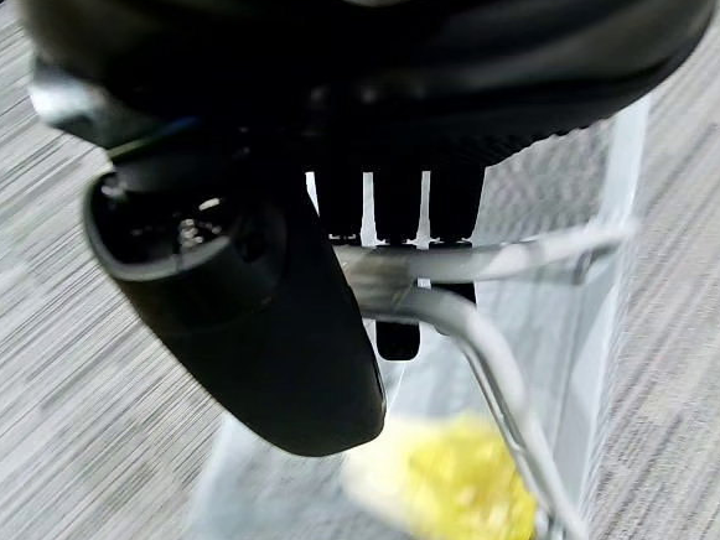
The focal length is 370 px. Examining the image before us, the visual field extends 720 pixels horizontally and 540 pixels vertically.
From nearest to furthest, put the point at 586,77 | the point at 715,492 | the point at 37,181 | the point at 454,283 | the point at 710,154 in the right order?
the point at 586,77, the point at 454,283, the point at 715,492, the point at 710,154, the point at 37,181

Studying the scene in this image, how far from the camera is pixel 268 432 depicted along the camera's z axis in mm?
82

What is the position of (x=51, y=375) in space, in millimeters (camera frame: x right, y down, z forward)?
(-586, 202, 716)

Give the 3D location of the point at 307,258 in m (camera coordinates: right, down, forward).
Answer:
(-0.009, -0.002, 0.068)

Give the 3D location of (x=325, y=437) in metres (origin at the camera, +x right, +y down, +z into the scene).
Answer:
(-0.008, 0.040, 0.086)

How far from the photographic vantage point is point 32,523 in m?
0.590

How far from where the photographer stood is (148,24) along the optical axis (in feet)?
0.146

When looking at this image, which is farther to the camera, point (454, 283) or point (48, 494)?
point (48, 494)

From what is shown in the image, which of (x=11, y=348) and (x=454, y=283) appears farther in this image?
(x=11, y=348)

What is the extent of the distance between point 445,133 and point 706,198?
2.982 feet

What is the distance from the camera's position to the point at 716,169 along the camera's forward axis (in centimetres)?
72.0

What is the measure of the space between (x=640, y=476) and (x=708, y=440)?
0.117 metres

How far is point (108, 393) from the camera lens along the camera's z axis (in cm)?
68.0

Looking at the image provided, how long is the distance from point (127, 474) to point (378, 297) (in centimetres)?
70.8

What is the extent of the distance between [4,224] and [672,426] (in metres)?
1.434

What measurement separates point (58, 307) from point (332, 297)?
95.3 cm

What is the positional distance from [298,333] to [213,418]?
64.9 cm

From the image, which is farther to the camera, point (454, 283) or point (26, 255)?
point (26, 255)

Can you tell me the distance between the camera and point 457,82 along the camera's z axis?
51mm

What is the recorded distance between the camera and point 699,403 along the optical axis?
53.4 centimetres

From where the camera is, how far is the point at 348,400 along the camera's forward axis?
8.4cm

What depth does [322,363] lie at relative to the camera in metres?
0.077

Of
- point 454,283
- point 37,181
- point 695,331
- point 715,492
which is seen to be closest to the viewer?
point 454,283
